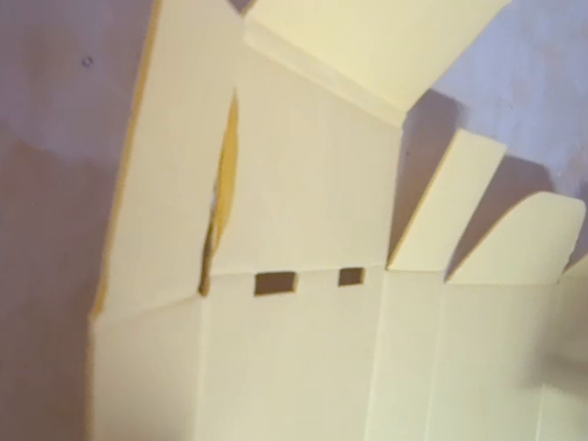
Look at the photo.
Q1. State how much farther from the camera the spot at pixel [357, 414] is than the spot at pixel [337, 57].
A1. The extra depth of the spot at pixel [357, 414] over the spot at pixel [337, 57] is 0.029 m.

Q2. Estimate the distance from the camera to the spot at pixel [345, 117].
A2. From the lens, the spot at pixel [345, 117] is about 0.152 m away.

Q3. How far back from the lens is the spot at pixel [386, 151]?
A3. Along the camera's viewing axis, the spot at pixel [386, 151] is 0.173 m out.

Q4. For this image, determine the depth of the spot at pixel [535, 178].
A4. The spot at pixel [535, 178] is at a depth of 0.274 m.

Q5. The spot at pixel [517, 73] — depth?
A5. The spot at pixel [517, 73] is at a depth of 0.253 m.

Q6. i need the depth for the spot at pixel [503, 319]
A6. The camera is separated from the spot at pixel [503, 319] by 0.257 m.

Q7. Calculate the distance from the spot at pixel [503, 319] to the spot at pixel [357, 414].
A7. The distance from the spot at pixel [503, 319] to the spot at pixel [357, 414] is 0.105 m.

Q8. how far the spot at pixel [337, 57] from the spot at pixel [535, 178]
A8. A straight line from the spot at pixel [337, 57] to the spot at pixel [535, 178] would be 0.157 m long.

